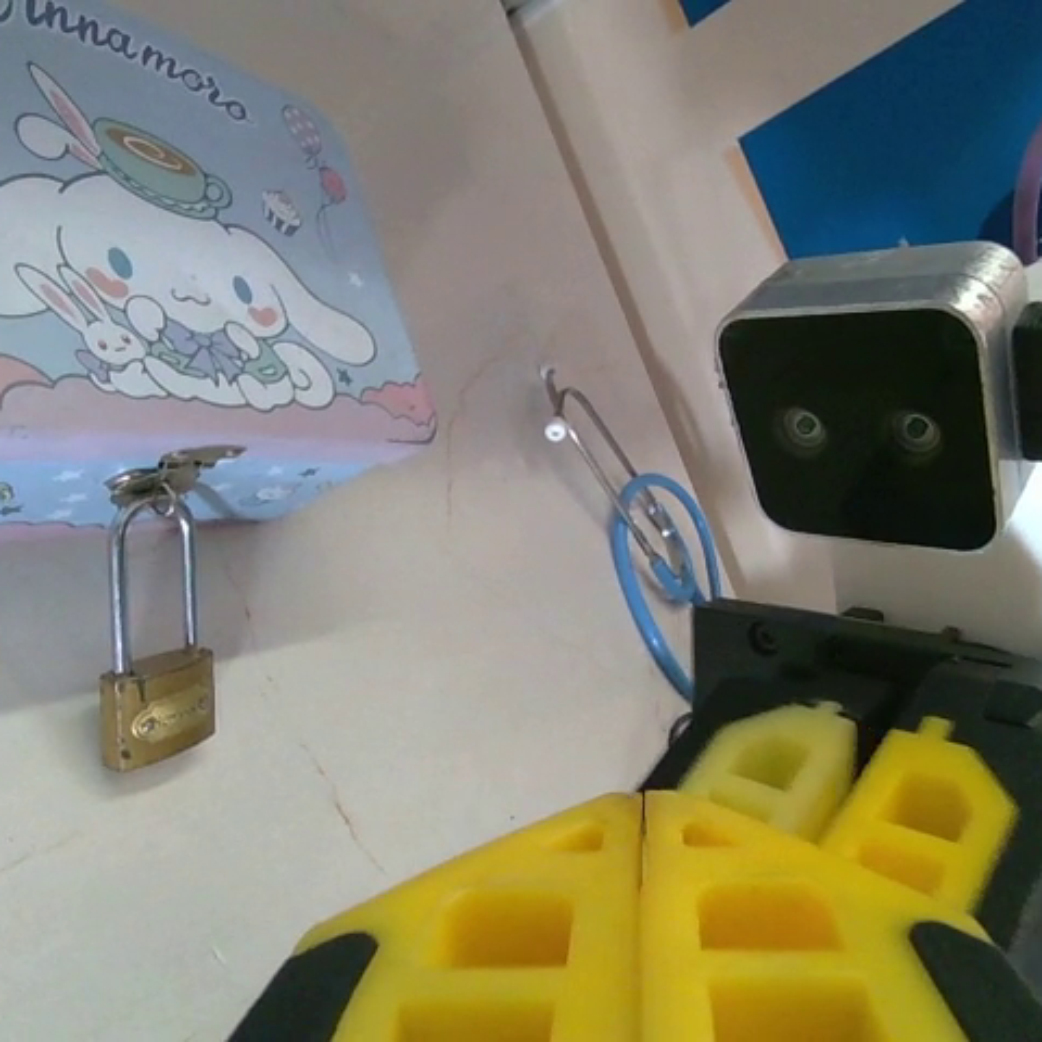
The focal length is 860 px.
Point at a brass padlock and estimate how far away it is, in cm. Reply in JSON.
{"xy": [157, 700], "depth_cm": 22.6}
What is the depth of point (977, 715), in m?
0.12
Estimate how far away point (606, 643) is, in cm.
47.9
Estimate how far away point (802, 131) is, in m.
0.71
